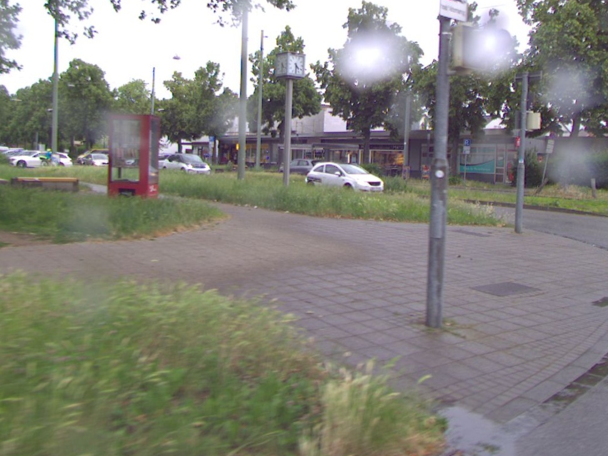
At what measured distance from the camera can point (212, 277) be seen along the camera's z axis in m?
7.42

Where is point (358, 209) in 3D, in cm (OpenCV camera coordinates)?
(139, -47, 1600)

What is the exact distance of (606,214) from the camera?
19.6 m

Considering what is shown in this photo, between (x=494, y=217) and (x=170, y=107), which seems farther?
(x=170, y=107)

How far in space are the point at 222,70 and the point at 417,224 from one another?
55869 mm

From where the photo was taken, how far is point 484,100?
41.4m

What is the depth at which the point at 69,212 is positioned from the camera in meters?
10.6

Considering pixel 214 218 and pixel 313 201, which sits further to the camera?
pixel 313 201

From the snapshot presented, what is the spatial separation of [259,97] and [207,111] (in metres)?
14.6

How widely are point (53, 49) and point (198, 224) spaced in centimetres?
3306

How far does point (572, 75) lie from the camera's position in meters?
31.8

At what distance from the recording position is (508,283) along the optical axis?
8208 millimetres

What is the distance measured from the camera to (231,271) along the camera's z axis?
7837 mm

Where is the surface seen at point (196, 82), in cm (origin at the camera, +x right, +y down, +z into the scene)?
(-1136, -1473, 6401)

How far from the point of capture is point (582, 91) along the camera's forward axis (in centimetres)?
3175

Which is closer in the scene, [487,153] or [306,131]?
[487,153]

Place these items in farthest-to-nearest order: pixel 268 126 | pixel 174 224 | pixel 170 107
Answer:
pixel 170 107 > pixel 268 126 > pixel 174 224

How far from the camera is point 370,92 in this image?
44635 mm

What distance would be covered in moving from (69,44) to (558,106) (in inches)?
1089

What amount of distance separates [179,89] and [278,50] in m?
52.8

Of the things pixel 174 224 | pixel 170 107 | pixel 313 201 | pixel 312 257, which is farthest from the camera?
pixel 170 107

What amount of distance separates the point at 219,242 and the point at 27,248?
2.81 metres

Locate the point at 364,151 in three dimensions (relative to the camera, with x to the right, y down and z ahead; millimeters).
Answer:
(4719, -5784, 48144)
